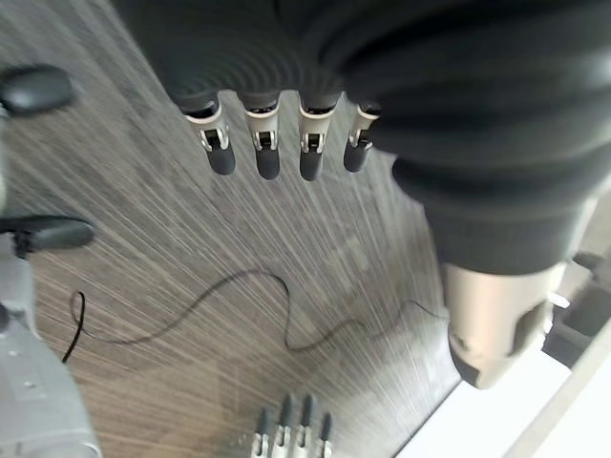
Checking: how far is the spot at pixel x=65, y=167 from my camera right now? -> About 54.5 cm.
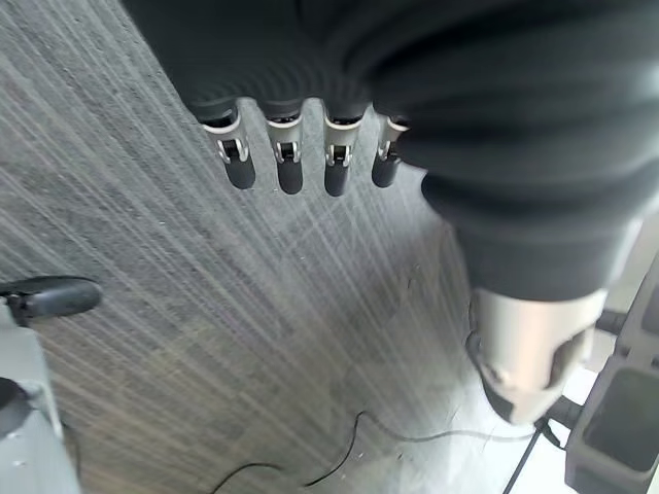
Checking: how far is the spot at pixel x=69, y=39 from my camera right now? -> About 45.0 cm.
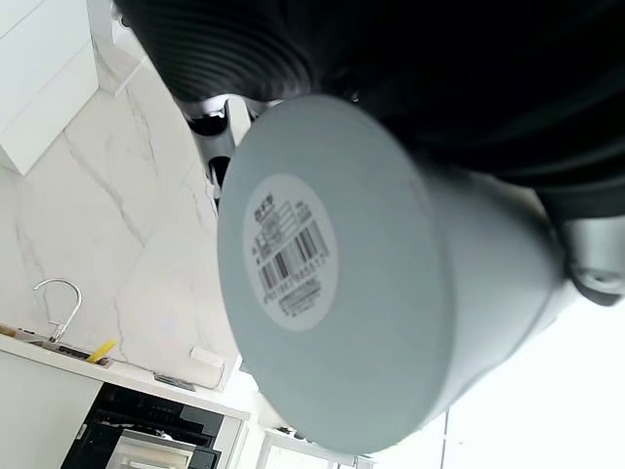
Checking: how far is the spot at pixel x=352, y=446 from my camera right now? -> About 6.8 cm.
